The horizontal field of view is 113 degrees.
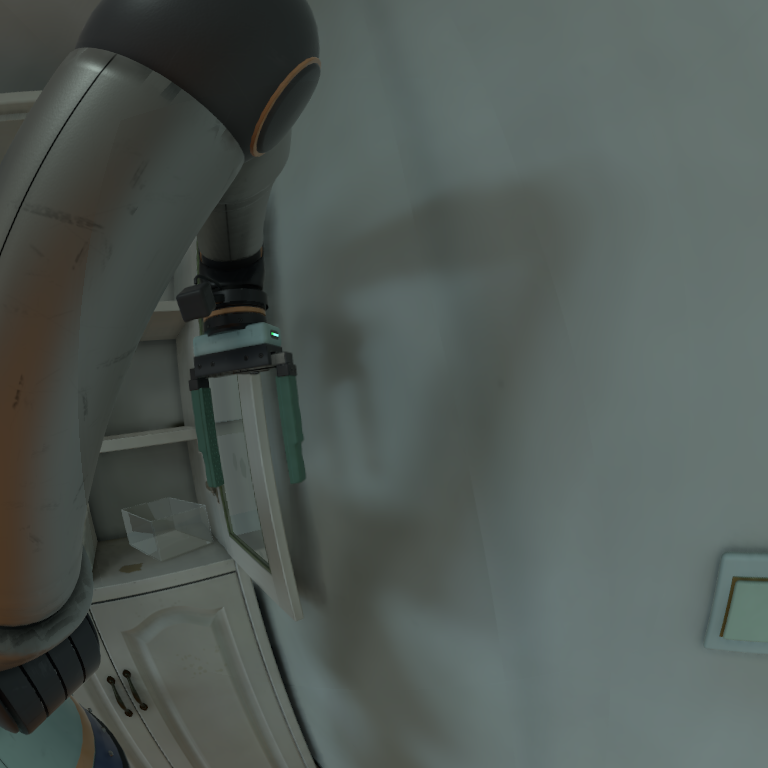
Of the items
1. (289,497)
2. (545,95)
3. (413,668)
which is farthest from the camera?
(289,497)

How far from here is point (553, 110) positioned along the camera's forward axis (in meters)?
0.21

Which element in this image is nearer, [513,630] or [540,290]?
[540,290]

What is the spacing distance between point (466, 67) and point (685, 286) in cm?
25.6

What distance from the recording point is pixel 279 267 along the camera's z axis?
565 mm

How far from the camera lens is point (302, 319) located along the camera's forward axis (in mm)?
515

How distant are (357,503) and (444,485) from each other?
0.503ft

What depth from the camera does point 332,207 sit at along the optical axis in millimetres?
435

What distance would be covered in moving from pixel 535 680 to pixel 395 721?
34.3 cm

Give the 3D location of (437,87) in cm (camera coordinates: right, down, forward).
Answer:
(4.9, -27.0, 28.1)

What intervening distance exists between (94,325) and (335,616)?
0.60 meters

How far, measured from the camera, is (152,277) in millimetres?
97

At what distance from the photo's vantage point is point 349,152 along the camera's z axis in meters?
0.40

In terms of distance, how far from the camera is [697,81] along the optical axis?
0.12 m

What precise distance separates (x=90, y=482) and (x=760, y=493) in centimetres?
31.8

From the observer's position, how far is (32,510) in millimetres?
83

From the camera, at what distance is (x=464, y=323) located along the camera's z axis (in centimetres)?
29.8

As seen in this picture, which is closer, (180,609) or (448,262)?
(448,262)

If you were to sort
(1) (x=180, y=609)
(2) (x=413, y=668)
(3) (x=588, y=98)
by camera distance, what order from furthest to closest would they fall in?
(1) (x=180, y=609), (2) (x=413, y=668), (3) (x=588, y=98)

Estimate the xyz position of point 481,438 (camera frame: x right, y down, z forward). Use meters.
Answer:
(0.076, 0.043, 0.296)

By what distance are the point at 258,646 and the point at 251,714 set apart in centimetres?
24.7

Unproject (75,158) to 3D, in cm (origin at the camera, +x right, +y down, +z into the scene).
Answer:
(-7.4, -5.4, 6.1)

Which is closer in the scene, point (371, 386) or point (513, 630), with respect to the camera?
point (513, 630)
